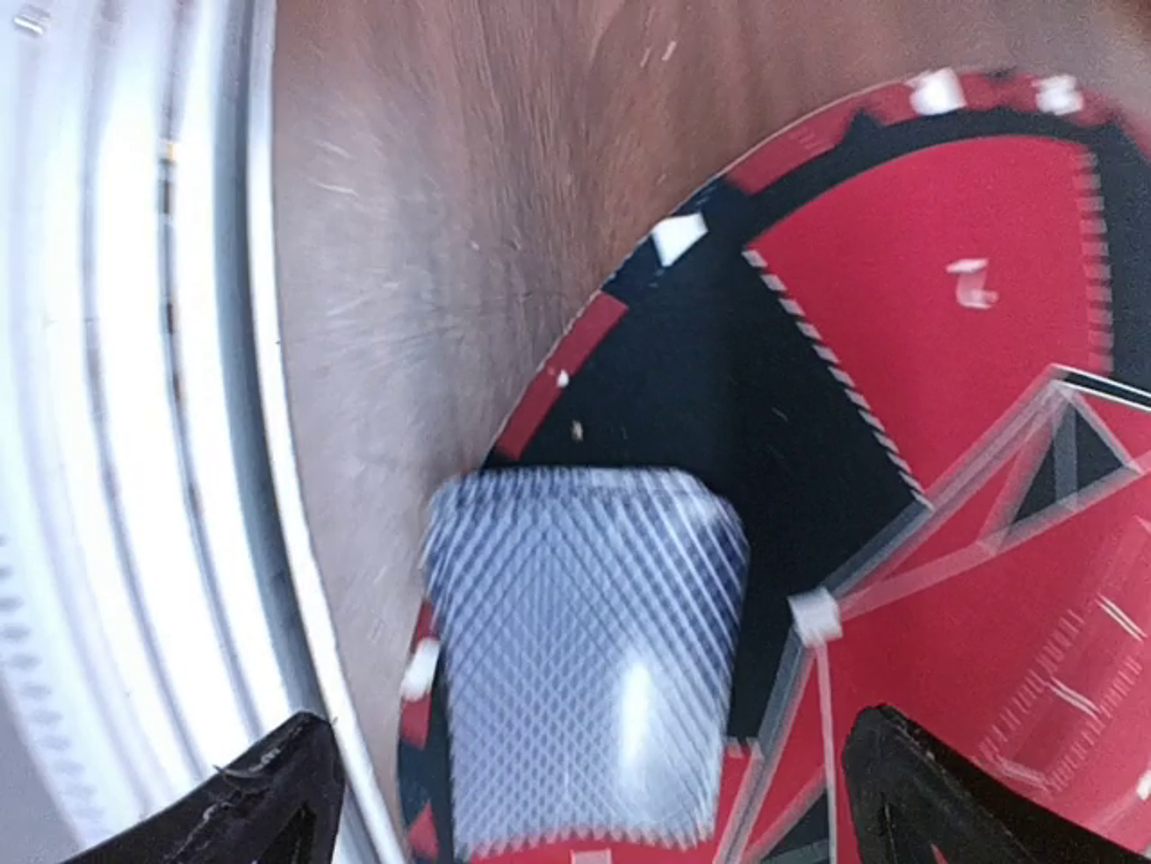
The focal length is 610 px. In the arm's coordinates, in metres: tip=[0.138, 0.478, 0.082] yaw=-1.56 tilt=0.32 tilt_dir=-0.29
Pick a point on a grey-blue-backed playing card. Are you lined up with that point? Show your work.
Grey-blue-backed playing card: pixel (585, 657)
Where the gripper would land: (577, 673)
Error right in the picture ≈ 0.001 m
Error up in the picture ≈ 0.004 m
Picture right, in the arm's axes = (cos(yaw), sin(yaw)) = (cos(-1.56), sin(-1.56)) = (0.011, -1.000)
Picture up, in the arm's axes = (-sin(yaw), cos(yaw)) = (1.000, 0.011)
Move = error right × picture right + error up × picture up = 0.001 × (0.011, -1.000) + 0.004 × (1.000, 0.011) = (0.004, -0.001) m
Goal = tip + move = (0.138, 0.478) + (0.004, -0.001) = (0.142, 0.477) m
Length of the move = √(0.004² + (-0.001)²) = 0.004 m
Lined up (within 0.02 m)? 0.004 < 0.02, so yes
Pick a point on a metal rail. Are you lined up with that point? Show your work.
Metal rail: pixel (164, 452)
Where the gripper would land: (577, 673)
Error right in the picture ≈ -0.109 m
Error up in the picture ≈ 0.045 m
Picture right, in the arm's axes = (cos(yaw), sin(yaw)) = (cos(-1.56), sin(-1.56)) = (0.011, -1.000)
Picture up, in the arm's axes = (-sin(yaw), cos(yaw)) = (1.000, 0.011)
Move = error right × picture right + error up × picture up = -0.109 × (0.011, -1.000) + 0.045 × (1.000, 0.011) = (0.044, 0.109) m
Goal = tip + move = (0.138, 0.478) + (0.044, 0.109) = (0.182, 0.587) m
Length of the move = √(0.044² + 0.109²) = 0.118 m
Lined up (within 0.02 m)? 0.118 ≥ 0.02, so no
